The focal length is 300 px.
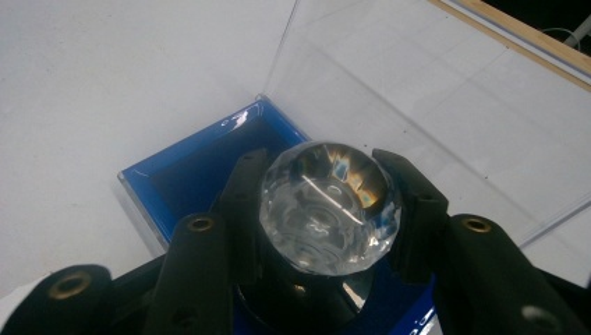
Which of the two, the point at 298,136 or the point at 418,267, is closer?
the point at 418,267

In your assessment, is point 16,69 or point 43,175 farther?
point 16,69

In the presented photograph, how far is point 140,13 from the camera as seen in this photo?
230 millimetres

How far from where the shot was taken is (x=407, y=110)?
202 millimetres

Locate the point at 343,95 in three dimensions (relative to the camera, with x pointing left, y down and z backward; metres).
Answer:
(-0.033, -0.049, -0.204)

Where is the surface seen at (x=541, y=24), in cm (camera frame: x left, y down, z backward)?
(-106.2, -61.8, -129.0)

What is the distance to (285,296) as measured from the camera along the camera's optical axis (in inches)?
3.68

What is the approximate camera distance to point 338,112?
0.195 metres

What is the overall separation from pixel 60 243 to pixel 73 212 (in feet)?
0.049

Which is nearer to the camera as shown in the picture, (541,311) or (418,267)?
(541,311)

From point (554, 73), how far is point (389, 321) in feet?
0.834

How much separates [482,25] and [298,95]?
212 millimetres

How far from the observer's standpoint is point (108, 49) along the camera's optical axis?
205mm

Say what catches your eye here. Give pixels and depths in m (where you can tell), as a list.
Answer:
- blue box [181,173]: 0.142 m
- faceted clear glass knob [328,205]

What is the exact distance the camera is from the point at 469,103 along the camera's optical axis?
0.695 ft

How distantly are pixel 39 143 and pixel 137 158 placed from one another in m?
0.053

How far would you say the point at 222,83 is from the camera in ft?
0.653

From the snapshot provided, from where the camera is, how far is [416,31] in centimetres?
25.6
